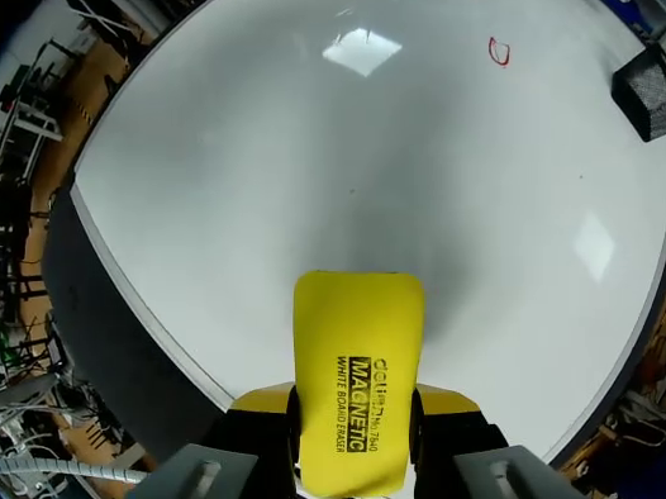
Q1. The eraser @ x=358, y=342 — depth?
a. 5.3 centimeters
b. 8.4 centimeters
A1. b. 8.4 centimeters

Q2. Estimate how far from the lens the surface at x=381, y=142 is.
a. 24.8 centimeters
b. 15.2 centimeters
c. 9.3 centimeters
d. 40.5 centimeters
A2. b. 15.2 centimeters

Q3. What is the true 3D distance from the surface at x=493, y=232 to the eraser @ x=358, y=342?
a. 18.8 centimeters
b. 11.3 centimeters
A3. b. 11.3 centimeters

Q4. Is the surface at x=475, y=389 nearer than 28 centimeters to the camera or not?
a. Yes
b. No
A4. a. Yes

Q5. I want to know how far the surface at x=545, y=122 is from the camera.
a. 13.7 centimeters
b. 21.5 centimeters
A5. a. 13.7 centimeters

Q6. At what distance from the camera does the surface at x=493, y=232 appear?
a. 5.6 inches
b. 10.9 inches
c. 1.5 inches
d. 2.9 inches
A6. a. 5.6 inches

